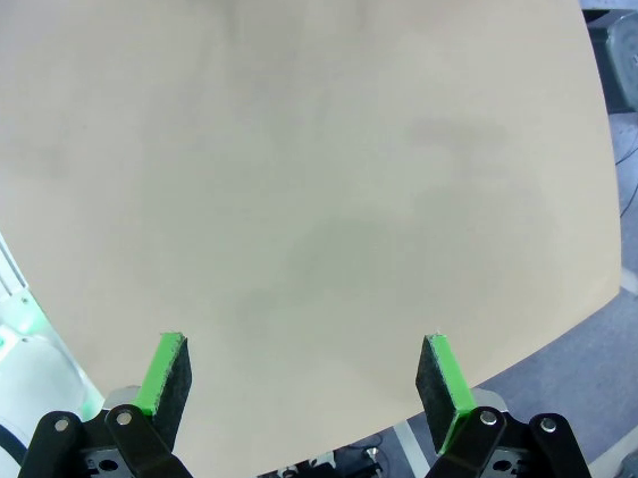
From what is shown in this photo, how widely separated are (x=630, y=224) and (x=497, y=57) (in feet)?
5.640

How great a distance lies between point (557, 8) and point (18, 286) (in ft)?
2.278

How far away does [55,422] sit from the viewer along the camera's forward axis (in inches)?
3.14

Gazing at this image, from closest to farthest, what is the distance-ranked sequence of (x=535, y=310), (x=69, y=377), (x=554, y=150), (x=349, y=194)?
(x=349, y=194) → (x=554, y=150) → (x=535, y=310) → (x=69, y=377)

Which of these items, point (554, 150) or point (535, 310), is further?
point (535, 310)

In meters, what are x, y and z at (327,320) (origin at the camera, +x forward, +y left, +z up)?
(0.362, -0.008, -0.073)

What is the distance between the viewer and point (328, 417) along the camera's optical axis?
399 millimetres

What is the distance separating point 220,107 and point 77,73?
0.121 m

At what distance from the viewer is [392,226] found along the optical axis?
1.134 feet

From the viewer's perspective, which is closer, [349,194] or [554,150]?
[349,194]

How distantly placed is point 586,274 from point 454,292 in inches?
7.28

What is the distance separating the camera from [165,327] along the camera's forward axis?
1.106ft

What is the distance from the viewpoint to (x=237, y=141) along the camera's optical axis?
0.302 m

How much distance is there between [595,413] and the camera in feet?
6.105

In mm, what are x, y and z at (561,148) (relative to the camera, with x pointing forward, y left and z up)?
(352, -242, 91)

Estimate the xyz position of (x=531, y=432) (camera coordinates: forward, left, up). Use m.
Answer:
(0.085, -0.054, -0.048)

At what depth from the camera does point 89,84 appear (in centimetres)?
26.6

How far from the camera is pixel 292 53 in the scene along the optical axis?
289mm

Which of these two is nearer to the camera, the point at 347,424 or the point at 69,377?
the point at 347,424

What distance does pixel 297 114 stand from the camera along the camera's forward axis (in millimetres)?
304

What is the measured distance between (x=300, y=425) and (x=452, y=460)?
1.171 ft

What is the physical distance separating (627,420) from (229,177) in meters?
3.025

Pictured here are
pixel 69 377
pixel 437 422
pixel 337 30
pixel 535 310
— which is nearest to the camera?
pixel 437 422
